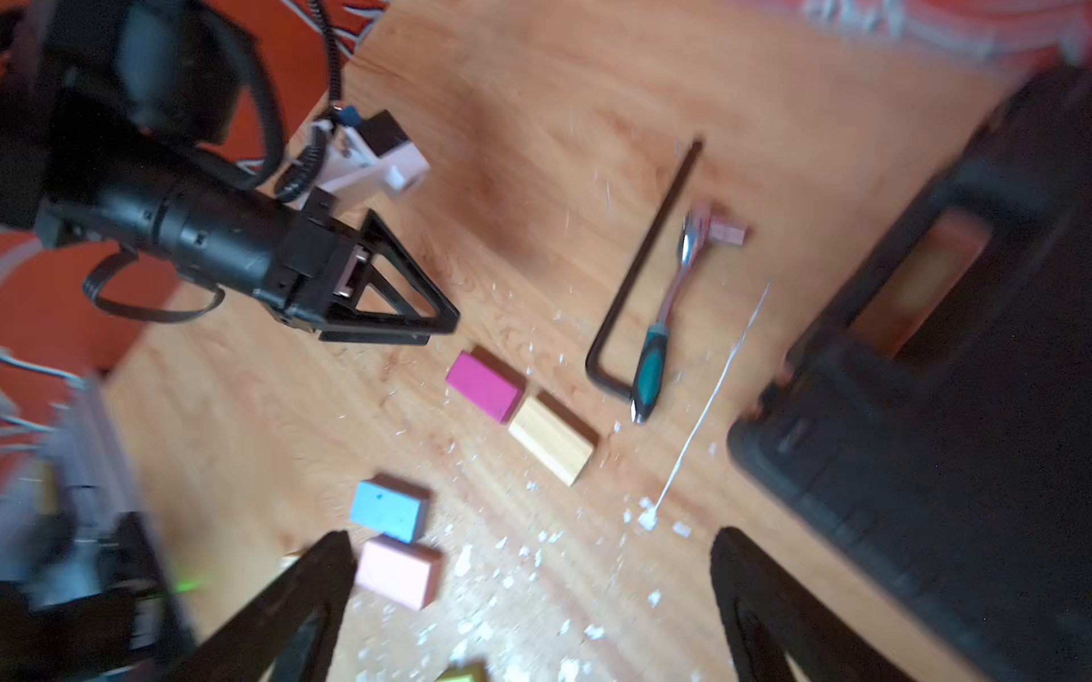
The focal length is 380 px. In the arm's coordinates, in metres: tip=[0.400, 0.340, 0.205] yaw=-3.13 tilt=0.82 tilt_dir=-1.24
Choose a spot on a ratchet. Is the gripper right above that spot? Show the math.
Ratchet: at (655, 348)
Where the gripper would land: (622, 494)
Error right in the picture ≈ 0.030 m
Error up in the picture ≈ 0.089 m
Picture right, in the arm's axes = (cos(yaw), sin(yaw)) = (cos(-3.13), sin(-3.13)) = (-1.000, -0.012)
Picture up, in the arm's axes = (-sin(yaw), cos(yaw)) = (0.012, -1.000)
Move = error right · picture right + error up · picture up = 0.030 · (-1.000, -0.012) + 0.089 · (0.012, -1.000) = (-0.029, -0.089) m
Target = tip + move = (0.400, 0.340) + (-0.029, -0.089) = (0.371, 0.251) m
Distance to move = √((-0.029)² + (-0.089)²) = 0.094 m
Lined up (within 0.02 m)? 0.094 ≥ 0.02, so no
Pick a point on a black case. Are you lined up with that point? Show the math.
Black case: at (946, 383)
Where the gripper would land: (622, 494)
Error right in the picture ≈ 0.162 m
Error up in the picture ≈ 0.055 m
Picture right, in the arm's axes = (cos(yaw), sin(yaw)) = (cos(-3.13), sin(-3.13)) = (-1.000, -0.012)
Picture up, in the arm's axes = (-sin(yaw), cos(yaw)) = (0.012, -1.000)
Move = error right · picture right + error up · picture up = 0.162 · (-1.000, -0.012) + 0.055 · (0.012, -1.000) = (-0.161, -0.057) m
Target = tip + move = (0.400, 0.340) + (-0.161, -0.057) = (0.239, 0.283) m
Distance to move = √((-0.161)² + (-0.057)²) = 0.171 m
Lined up (within 0.02 m)? 0.171 ≥ 0.02, so no
